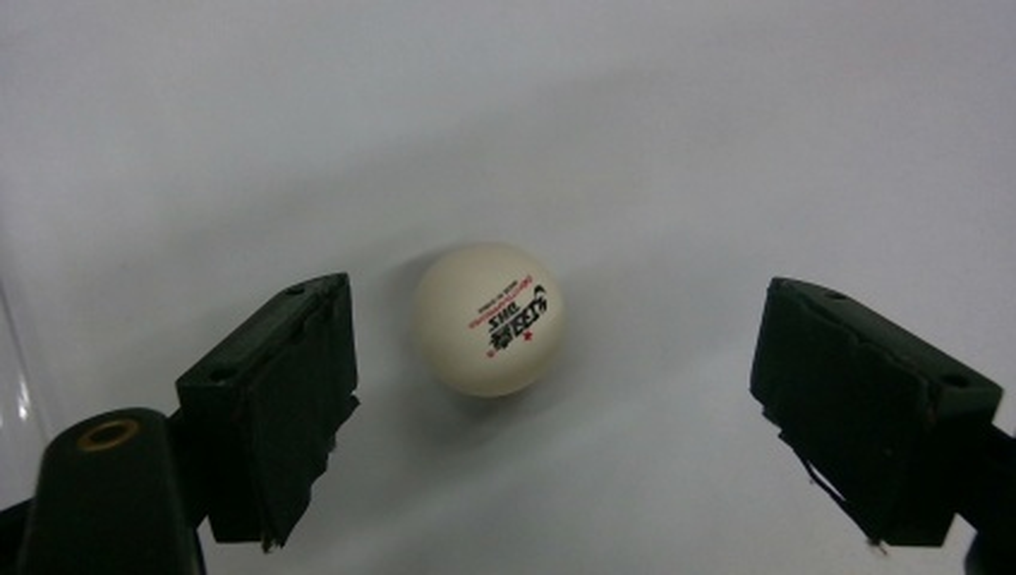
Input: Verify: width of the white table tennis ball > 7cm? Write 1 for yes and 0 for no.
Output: 0
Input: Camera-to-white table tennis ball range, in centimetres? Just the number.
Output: 11.7
